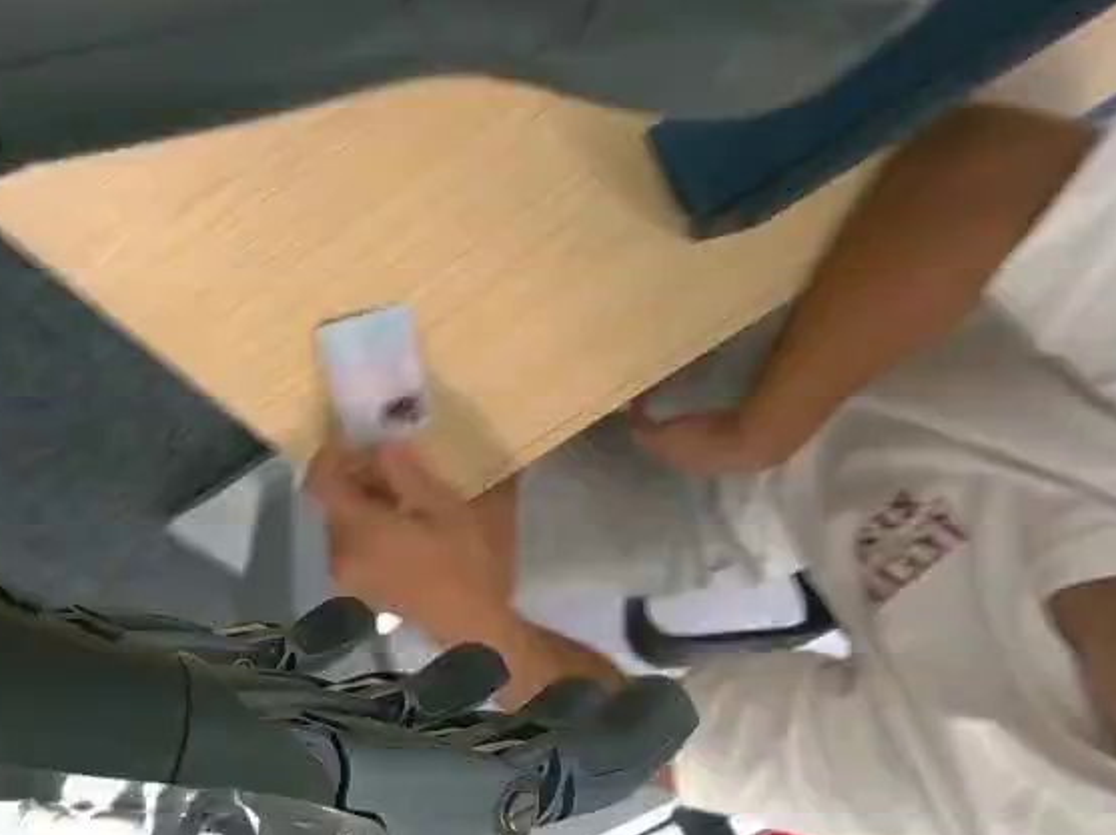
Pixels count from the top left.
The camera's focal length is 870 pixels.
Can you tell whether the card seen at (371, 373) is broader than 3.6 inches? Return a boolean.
false
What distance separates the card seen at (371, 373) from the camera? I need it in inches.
roughly 20.3 inches
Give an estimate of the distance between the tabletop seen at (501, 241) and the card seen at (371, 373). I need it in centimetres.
roughly 10.9 centimetres
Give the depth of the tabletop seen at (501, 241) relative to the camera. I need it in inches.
roughly 18.9 inches
